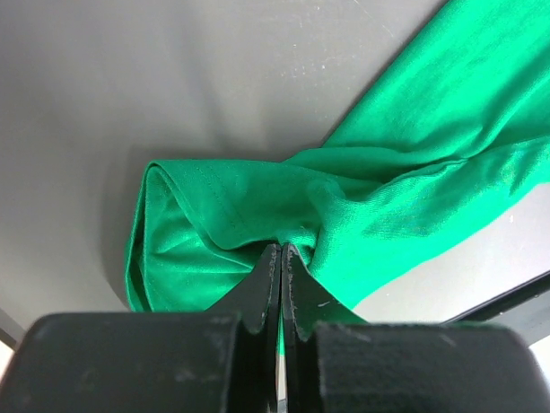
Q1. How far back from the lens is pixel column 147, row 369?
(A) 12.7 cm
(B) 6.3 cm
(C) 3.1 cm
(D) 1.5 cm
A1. (C)

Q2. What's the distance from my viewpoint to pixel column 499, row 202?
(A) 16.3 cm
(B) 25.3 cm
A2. (B)

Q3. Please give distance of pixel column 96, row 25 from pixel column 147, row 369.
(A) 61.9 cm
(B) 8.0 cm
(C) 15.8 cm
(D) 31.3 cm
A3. (C)

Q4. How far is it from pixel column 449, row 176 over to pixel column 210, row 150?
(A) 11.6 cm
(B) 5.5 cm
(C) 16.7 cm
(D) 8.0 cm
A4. (C)

